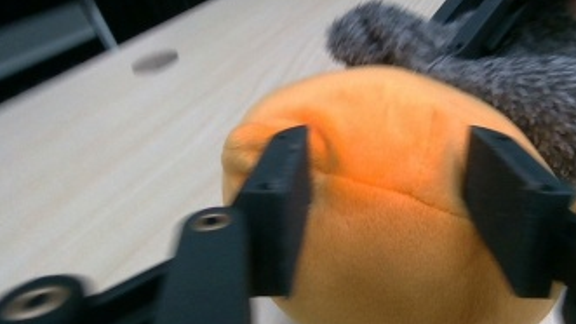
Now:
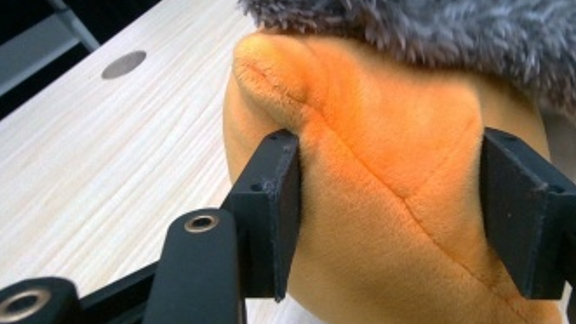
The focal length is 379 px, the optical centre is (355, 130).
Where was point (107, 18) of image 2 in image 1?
[123, 12]
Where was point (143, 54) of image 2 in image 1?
[174, 54]
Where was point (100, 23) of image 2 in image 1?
[115, 17]
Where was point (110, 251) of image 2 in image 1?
[121, 243]
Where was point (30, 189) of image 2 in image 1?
[43, 167]
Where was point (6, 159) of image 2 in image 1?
[21, 134]
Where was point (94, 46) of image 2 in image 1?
[108, 38]
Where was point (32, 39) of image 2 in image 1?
[48, 21]
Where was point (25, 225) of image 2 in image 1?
[34, 203]
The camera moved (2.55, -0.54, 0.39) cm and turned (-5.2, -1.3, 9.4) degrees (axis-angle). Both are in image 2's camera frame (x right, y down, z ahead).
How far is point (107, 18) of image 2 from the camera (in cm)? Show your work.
In image 1: (123, 12)
Lens distortion: small
With the camera's turn undone = (123, 12) rotated by (5.2, 1.3, -9.4) degrees = (109, 15)
Shift in y = 15 − 18 = -3 px, too small to triangulate
Estimated depth ≈ 186.8 cm
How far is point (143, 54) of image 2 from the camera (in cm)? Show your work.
In image 1: (174, 54)
Lens distortion: small
With the camera's turn undone = (174, 54) rotated by (5.2, 1.3, -9.4) degrees = (168, 49)
Shift in x = 168 − 143 = 25 px
Pixels from centre = 168 − 355 = -187 px
Depth = (focal length × move right − pixels from centre × move ahead) ÷ shift = (379 × 2.55 − (-187) × 0.39) ÷ 25 = (966.45 − (-72.93)) ÷ 25 = 1039.38 ÷ 25 = 41.6 cm
